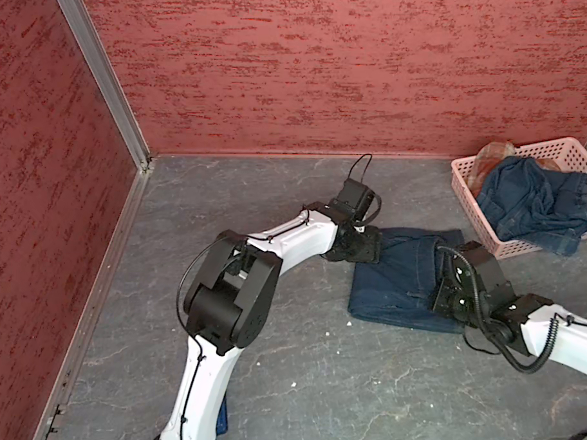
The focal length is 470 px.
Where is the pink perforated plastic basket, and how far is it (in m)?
(571, 157), 1.189 m
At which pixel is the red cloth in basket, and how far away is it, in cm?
(493, 151), 111.0 cm
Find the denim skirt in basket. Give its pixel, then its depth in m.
(524, 199), 1.040 m
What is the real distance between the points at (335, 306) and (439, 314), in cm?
24.5
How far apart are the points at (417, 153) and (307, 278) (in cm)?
48.5
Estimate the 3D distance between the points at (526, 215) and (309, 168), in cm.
54.3
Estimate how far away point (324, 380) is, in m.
0.869
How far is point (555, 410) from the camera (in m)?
0.841
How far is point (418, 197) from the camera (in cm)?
116.6
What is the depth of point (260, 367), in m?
0.881
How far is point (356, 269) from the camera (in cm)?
99.6
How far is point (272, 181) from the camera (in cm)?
119.4
